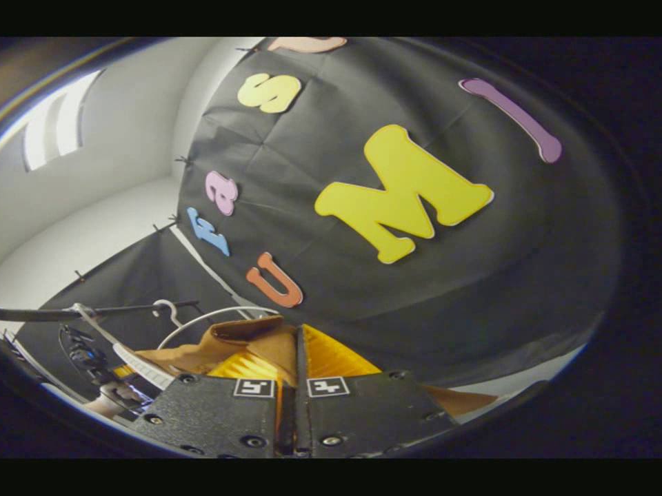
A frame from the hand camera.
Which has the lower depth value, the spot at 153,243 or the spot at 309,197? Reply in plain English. The closer one is the spot at 309,197.
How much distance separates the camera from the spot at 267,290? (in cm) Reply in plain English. 99 cm.
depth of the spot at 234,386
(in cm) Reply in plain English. The depth is 6 cm.
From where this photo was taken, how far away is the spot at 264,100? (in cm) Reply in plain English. About 45 cm from the camera.
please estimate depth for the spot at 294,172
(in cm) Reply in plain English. Roughly 56 cm.
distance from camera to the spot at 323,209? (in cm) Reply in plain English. 59 cm.
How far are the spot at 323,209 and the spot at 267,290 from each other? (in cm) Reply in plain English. About 60 cm apart.
